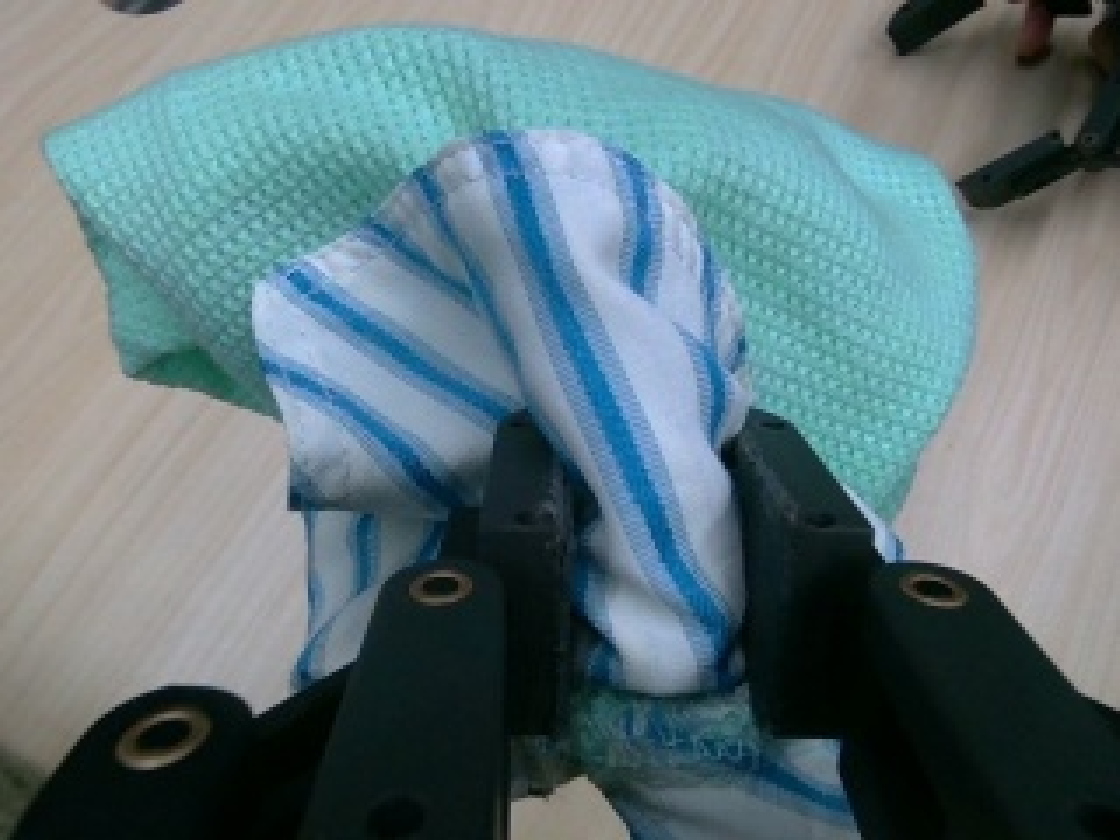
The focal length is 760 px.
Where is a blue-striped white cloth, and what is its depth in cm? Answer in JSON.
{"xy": [526, 288], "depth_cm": 8.5}
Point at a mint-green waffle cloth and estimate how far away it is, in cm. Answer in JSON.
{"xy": [225, 169], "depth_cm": 9.9}
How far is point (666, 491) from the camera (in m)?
0.085
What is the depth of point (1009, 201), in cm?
31.3
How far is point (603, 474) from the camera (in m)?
0.086
